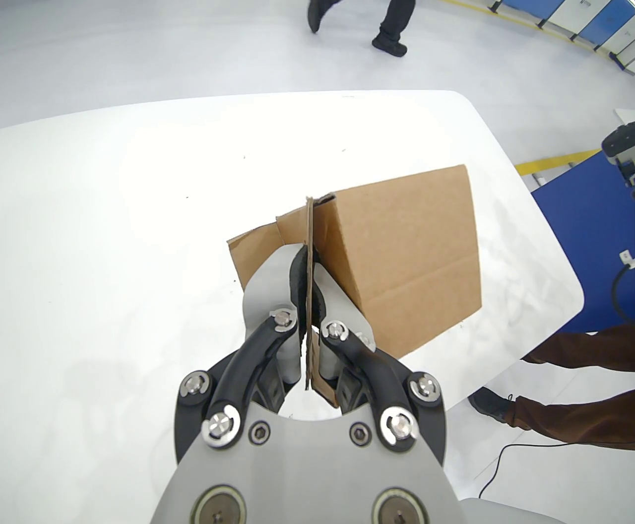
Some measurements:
**Question:** How far away does the spot at (69,59) sit from the point where this was shot in metres? Return JSON.
**Answer:** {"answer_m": 1.067}

**Question:** Need the farther of the spot at (221,25) and the spot at (360,134) from the camera. Return JSON.
**Answer:** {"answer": "spot at (221,25)"}

**Question:** Depth reading at the spot at (326,191) in metres? Return JSON.
**Answer:** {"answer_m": 0.391}

**Question:** Quick check: how far is the spot at (493,66) from the spot at (221,25) in metres? Return JSON.
**Answer:** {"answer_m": 2.545}

**Question:** What is the true 3D distance from the spot at (87,398) to the spot at (256,172) in metres? Return JSON.
**Answer:** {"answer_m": 0.355}

**Question:** In three-dimensional space, how far apart are the spot at (360,134) and the spot at (69,59) in metres? Return JSON.
**Answer:** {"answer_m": 1.690}

